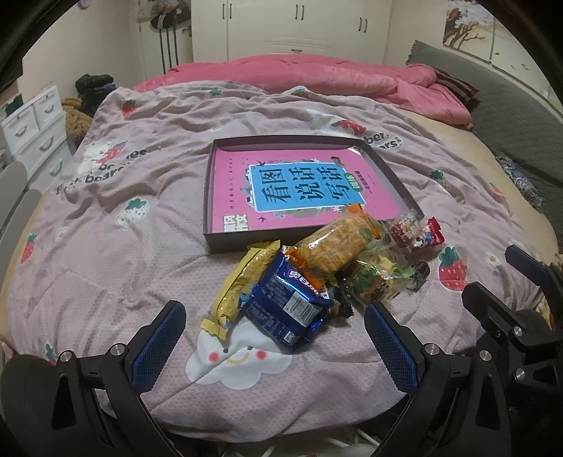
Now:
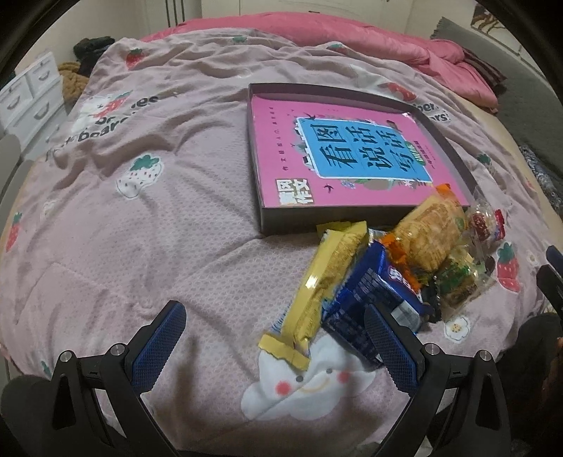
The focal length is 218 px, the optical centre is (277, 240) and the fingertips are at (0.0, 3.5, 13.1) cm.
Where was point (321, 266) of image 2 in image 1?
[239, 270]
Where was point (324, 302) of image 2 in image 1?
[243, 295]
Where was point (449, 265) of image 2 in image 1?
[357, 268]
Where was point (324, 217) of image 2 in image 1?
[253, 240]
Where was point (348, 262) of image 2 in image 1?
[262, 269]
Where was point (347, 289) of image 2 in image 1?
[259, 287]
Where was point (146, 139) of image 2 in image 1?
[137, 186]
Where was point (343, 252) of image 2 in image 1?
[257, 261]
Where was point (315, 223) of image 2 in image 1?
[246, 244]
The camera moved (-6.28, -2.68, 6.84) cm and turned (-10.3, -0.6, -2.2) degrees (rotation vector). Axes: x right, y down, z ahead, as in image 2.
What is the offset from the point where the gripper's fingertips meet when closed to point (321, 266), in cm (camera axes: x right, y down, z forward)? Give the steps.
Same point in image 1: (239, 270)
Lens distortion: small
Corrected for the turn = (239, 270) rotated by (10.3, 0.6, 2.2) degrees = (241, 229)
Parallax in x = 241 - 321 = -80 px
Pixels from centre = 241 - 277 = -36 px
Depth = (focal length * move right - pixels from centre * move ahead) / parallax = (218 * (-6.28) - (-36) * 6.84) / (-80) = (-1369.04 - (-246.24)) / (-80) = -1122.8 / (-80) = 14.0 cm
Right of the camera = (x - centre x) * depth / focal length = (321 - 277) * 14.0 / 218 = 2.8 cm
Down from the camera = (y - centre y) * depth / focal length = (266 - 240) * 14.0 / 218 = 1.7 cm
Offset = (right, down, depth) - fingertips = (2.8, 1.7, 14.0) - (0.0, 3.5, 13.1) = (2.8, -1.8, 0.9) cm
Is that point where the fingertips would close? maybe
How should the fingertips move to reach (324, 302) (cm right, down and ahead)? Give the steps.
Same point in image 1: (243, 295)
Lens distortion: small
Corrected for the turn = (243, 295) rotated by (10.3, 0.6, 2.2) degrees = (245, 253)
Parallax in x = 245 - 324 = -79 px
Pixels from centre = 245 - 277 = -32 px
Depth = (focal length * move right - pixels from centre * move ahead) / parallax = (218 * (-6.28) - (-32) * 6.84) / (-79) = (-1369.04 - (-218.88)) / (-79) = -1150.16 / (-79) = 14.6 cm
Right of the camera ~ 3.3 cm
Down from the camera ~ 4.4 cm
Offset = (right, down, depth) - fingertips = (3.3, 4.4, 14.6) - (0.0, 3.5, 13.1) = (3.3, 0.9, 1.5) cm
Is that point where the fingertips would close? maybe
